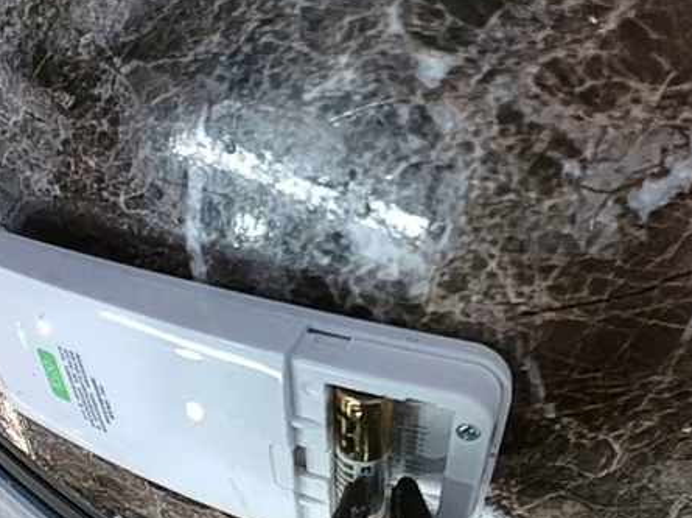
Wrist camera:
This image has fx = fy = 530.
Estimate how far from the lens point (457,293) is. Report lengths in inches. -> 3.4 in.
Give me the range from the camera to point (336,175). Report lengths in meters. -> 0.085 m.
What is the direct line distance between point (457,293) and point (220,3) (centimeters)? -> 6.2 cm.
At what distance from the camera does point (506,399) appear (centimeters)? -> 8.3 cm.
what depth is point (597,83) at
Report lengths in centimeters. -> 6.3 cm.
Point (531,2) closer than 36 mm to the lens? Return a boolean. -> False
